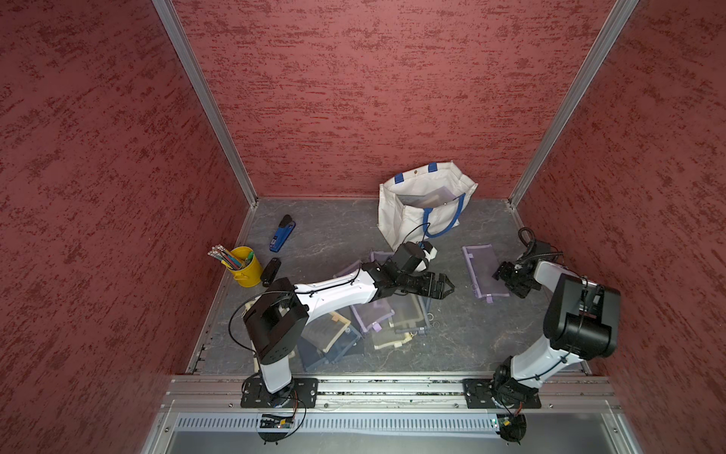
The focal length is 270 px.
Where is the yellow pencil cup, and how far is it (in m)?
(250, 275), 0.903 m
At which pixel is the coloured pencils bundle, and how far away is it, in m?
(224, 255), 0.853 m
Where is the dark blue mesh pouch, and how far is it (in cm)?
(312, 358), 80.3 cm
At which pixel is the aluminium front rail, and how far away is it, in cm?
(393, 395), 76.3 cm
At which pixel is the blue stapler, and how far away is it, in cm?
(287, 224), 111.4 cm
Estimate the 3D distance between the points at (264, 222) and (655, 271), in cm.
124.0
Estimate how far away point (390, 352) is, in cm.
82.9
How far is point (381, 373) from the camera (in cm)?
80.3
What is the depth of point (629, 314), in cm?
71.6
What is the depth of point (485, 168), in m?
1.137
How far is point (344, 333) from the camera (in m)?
0.829
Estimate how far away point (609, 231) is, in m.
0.776
